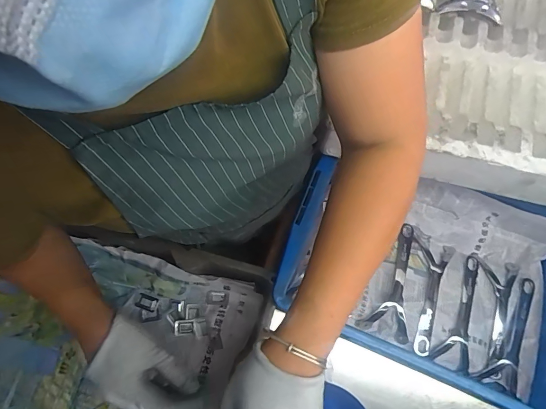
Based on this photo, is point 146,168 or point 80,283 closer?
point 146,168

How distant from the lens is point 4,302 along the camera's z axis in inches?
24.40

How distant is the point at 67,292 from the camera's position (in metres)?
0.347

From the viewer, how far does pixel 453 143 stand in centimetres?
46.3

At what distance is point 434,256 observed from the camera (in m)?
0.680

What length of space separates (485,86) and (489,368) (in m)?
0.487

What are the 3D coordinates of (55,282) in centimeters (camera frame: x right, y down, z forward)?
(-22.1, 7.9, 34.4)

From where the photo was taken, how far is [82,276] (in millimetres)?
376

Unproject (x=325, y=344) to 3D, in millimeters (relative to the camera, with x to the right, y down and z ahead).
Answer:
(46, 123, 307)

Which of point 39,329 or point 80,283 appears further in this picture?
point 39,329

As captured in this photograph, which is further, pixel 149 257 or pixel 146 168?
pixel 149 257

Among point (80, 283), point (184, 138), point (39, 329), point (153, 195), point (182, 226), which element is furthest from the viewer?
point (39, 329)

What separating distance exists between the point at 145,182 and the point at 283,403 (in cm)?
21.3

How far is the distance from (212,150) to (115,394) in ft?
0.799

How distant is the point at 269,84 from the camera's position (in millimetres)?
256

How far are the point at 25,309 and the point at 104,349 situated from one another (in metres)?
0.426

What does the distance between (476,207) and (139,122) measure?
65.8 cm

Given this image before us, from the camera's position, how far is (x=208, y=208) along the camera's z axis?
1.082ft

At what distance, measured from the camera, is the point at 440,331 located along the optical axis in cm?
63.6

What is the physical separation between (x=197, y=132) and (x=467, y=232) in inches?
25.10

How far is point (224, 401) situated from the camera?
314 millimetres

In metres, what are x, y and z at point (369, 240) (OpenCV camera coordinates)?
(0.086, 0.032, 0.313)

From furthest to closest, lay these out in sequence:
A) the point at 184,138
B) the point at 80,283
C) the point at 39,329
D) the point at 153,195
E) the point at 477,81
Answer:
the point at 39,329 → the point at 477,81 → the point at 80,283 → the point at 153,195 → the point at 184,138
